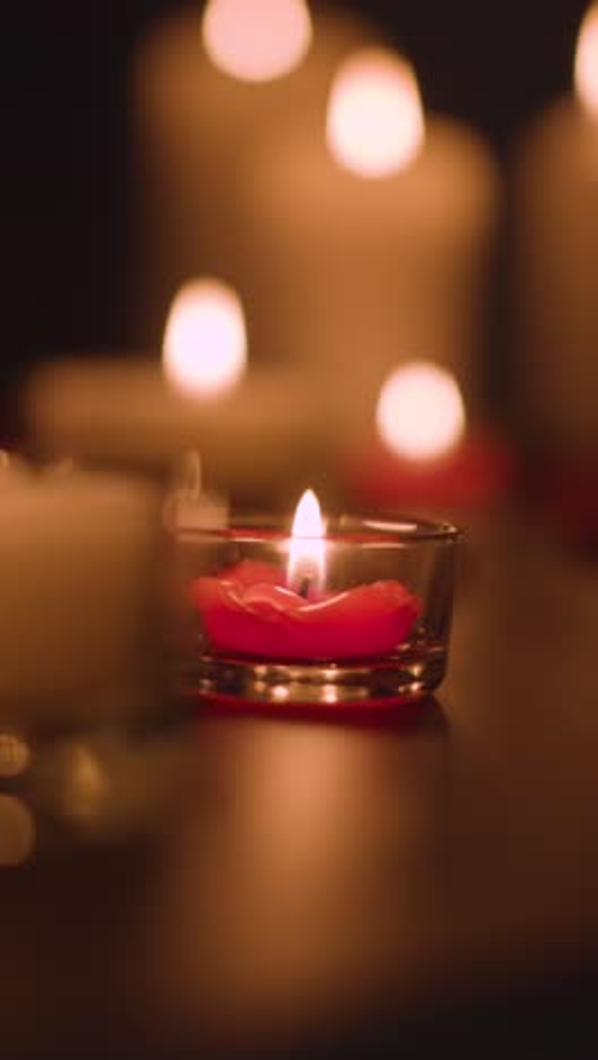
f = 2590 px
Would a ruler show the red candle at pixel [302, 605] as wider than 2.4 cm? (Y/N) Y.
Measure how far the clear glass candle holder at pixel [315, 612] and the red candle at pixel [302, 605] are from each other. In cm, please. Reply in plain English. Measured point to point, the clear glass candle holder at pixel [315, 612] and the red candle at pixel [302, 605] are 0.3 cm apart.
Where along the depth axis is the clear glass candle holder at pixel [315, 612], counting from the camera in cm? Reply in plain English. The clear glass candle holder at pixel [315, 612] lies at roughly 47.7 cm from the camera.
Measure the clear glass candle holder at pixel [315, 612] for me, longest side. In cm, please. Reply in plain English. Lengthwise, the clear glass candle holder at pixel [315, 612] comes in at around 5.0 cm.
